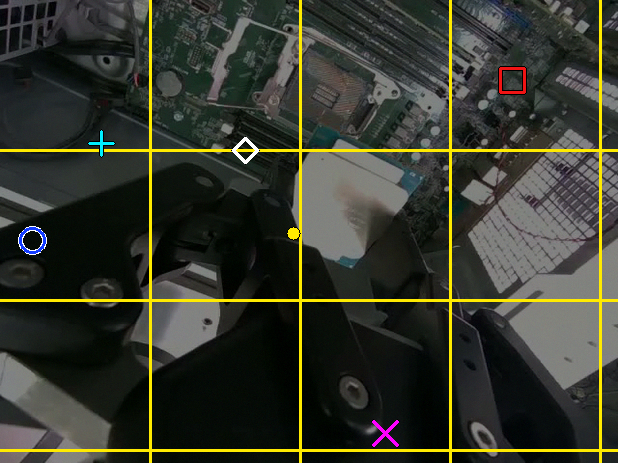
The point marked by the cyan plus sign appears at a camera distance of 27.3 cm.
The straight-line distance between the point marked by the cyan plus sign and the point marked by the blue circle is 23.7 cm.
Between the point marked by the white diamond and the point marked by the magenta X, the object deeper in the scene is the point marked by the white diamond.
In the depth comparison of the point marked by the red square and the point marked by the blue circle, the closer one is the point marked by the blue circle.
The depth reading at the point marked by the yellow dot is 10.3 cm.
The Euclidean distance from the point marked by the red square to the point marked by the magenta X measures 31.0 cm.
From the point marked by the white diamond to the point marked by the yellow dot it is 24.6 cm.
